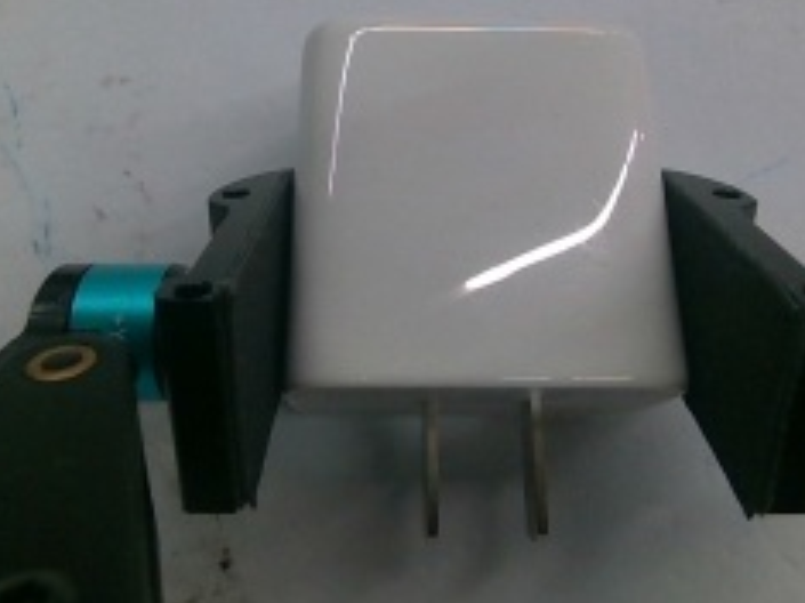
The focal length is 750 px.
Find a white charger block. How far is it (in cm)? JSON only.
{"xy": [484, 275], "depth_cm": 7.9}
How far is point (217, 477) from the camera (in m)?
0.07
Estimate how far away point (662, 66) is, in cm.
13.1
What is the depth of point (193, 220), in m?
0.12
